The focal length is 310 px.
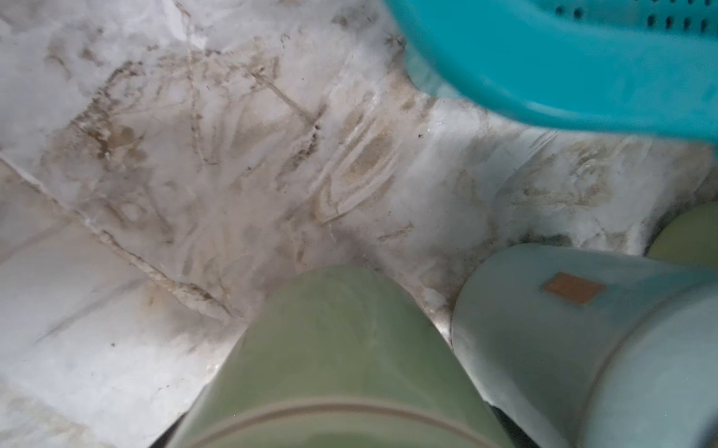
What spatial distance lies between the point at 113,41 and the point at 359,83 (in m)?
0.104

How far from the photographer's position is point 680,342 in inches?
3.04

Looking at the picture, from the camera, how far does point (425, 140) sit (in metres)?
0.151

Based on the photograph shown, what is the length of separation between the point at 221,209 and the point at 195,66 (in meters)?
0.058

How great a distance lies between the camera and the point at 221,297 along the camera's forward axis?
0.467 ft

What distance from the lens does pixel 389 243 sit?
152mm

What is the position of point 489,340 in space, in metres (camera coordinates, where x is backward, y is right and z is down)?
(-0.125, 0.052, 0.044)

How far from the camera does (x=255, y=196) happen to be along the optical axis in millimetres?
142

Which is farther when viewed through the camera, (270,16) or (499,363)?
(270,16)

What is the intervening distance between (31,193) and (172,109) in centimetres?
7.0

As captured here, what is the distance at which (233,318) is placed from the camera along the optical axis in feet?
0.472

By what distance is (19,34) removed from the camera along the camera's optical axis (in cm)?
12.6

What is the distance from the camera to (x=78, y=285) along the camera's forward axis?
134 mm

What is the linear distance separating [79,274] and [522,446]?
17.9 cm

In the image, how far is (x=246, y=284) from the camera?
0.471 feet

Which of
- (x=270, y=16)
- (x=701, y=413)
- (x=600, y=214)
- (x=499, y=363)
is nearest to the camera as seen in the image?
(x=701, y=413)

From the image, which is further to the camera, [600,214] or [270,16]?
[600,214]

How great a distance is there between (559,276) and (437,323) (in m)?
0.061

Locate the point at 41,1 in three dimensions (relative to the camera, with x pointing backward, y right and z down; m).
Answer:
(-0.126, -0.129, -0.084)

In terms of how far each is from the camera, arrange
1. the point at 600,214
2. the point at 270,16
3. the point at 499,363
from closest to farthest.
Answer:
the point at 499,363 → the point at 270,16 → the point at 600,214

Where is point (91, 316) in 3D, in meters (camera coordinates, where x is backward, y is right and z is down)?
(-0.135, -0.124, 0.040)

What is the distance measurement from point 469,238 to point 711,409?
94 millimetres

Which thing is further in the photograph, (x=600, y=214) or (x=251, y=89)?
(x=600, y=214)
